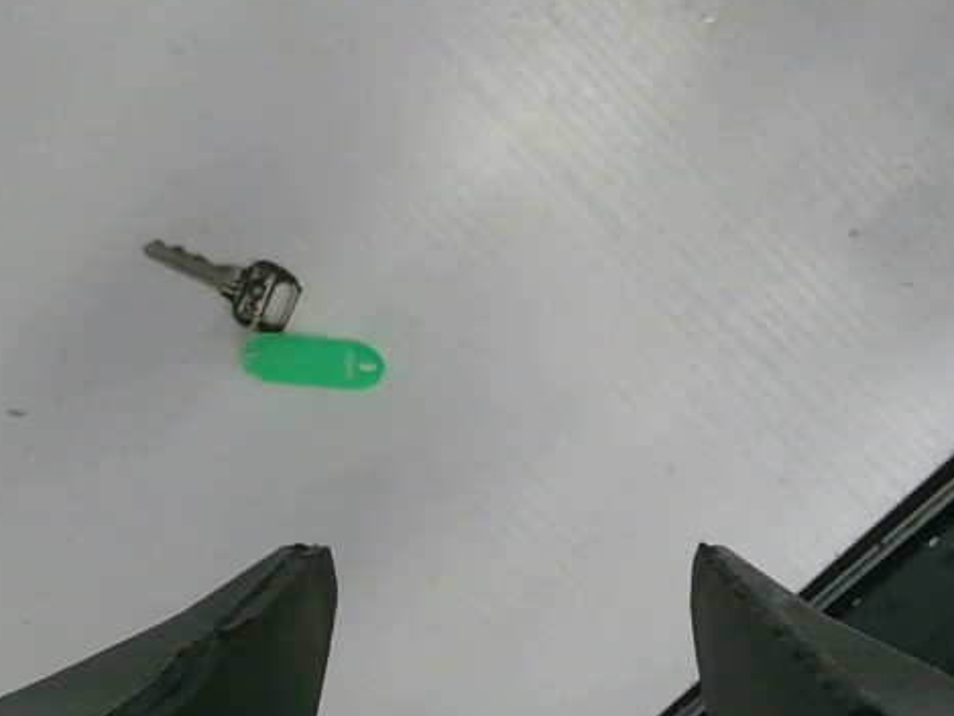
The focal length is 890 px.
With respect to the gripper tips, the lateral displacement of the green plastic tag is 7.8 cm left.
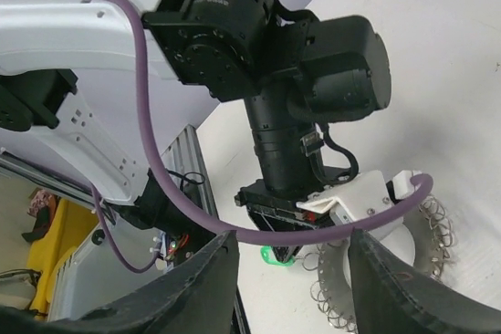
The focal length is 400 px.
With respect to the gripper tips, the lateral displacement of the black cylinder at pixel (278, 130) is 1.3 cm left.
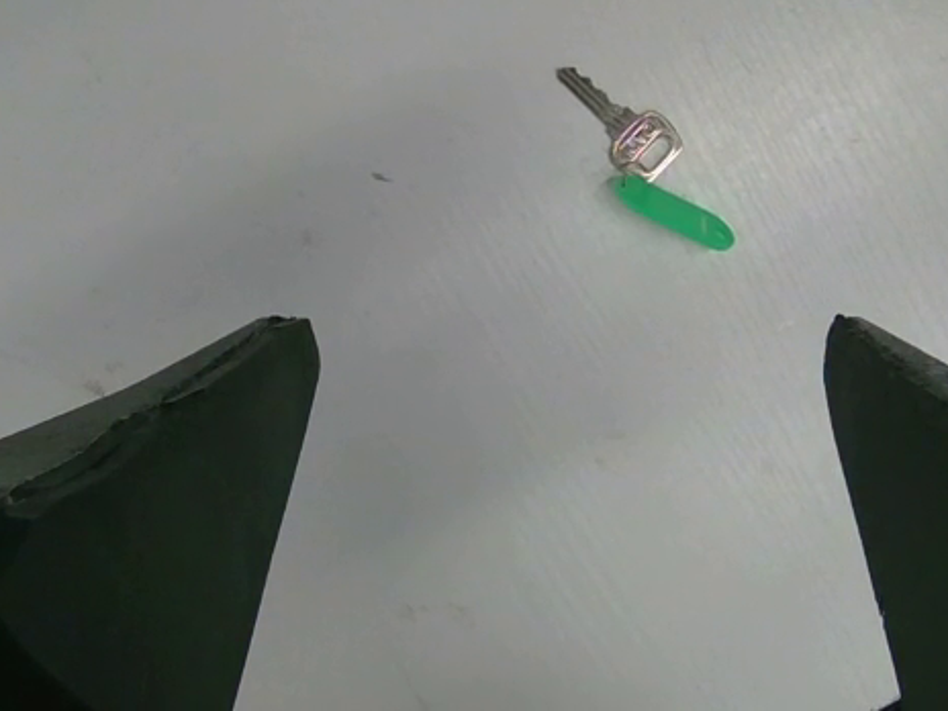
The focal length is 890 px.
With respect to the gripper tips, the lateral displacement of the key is 2.6 cm right.
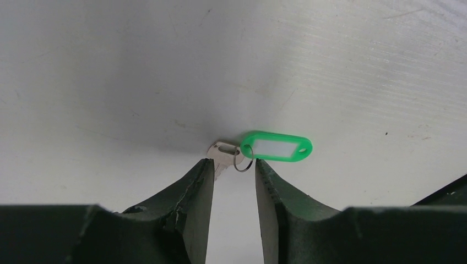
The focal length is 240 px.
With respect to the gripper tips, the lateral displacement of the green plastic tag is 2.8 cm right.
